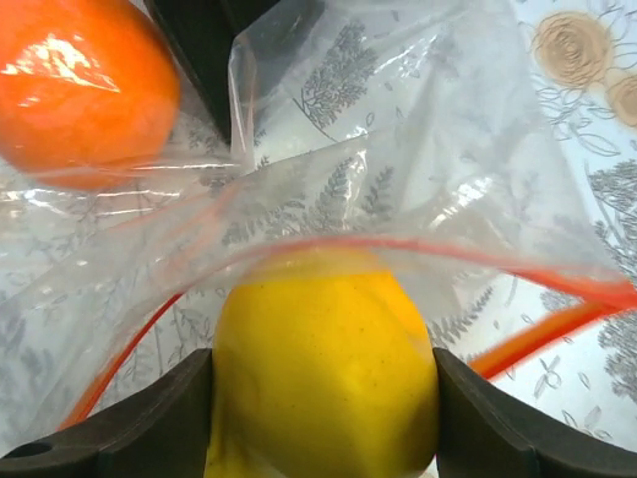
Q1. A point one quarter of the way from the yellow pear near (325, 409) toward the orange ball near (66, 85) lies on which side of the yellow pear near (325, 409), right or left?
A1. Left

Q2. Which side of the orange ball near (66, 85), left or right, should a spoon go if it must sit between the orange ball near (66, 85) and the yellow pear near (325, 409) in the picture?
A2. Right

